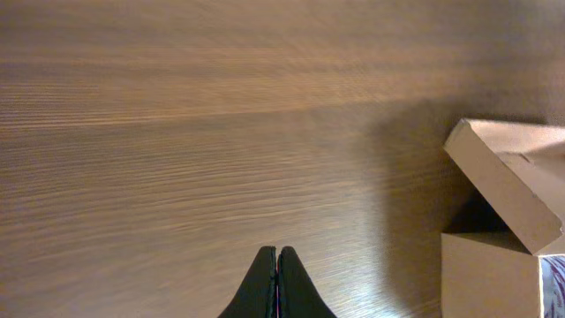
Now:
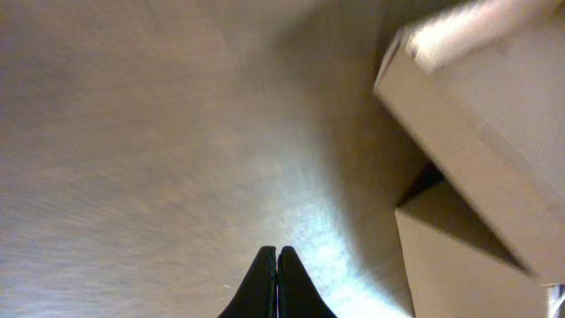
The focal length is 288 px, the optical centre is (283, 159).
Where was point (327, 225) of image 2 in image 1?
[367, 269]
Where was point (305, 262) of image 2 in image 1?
[353, 294]
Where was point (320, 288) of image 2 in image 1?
[365, 317]
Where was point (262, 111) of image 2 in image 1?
[328, 195]
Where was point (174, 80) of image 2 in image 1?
[286, 178]
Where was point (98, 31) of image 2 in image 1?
[258, 157]
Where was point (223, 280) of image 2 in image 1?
hidden
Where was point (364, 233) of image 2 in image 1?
[394, 280]
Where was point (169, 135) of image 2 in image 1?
[281, 205]
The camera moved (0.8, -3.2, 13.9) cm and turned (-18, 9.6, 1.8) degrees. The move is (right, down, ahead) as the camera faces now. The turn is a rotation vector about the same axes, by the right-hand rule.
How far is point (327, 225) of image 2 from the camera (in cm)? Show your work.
Same point in image 1: (367, 269)
Lens distortion: small
Corrected for the turn = (367, 269) rotated by (18, -9.6, -1.8) degrees = (314, 170)
Disparity in y = 170 - 225 = -55 px
Pixels from centre = 170 - 159 = 11 px
Depth = (focal length × move down - pixels from centre × move ahead) / disparity = (288 × (-3.2) - 11 × 13.9) / (-55) = (-921.6 - 152.9) / (-55) = -1074.5 / (-55) = 19.5 cm
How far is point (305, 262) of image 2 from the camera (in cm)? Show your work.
Same point in image 1: (353, 294)
Lens distortion: small
Corrected for the turn = (353, 294) rotated by (18, -9.6, -1.8) degrees = (302, 192)
Disparity in y = 192 - 262 = -70 px
Pixels from centre = 192 - 159 = 33 px
Depth = (focal length × move down - pixels from centre × move ahead) / disparity = (288 × (-3.2) - 33 × 13.9) / (-70) = (-921.6 - 458.7) / (-70) = -1380.3 / (-70) = 19.7 cm
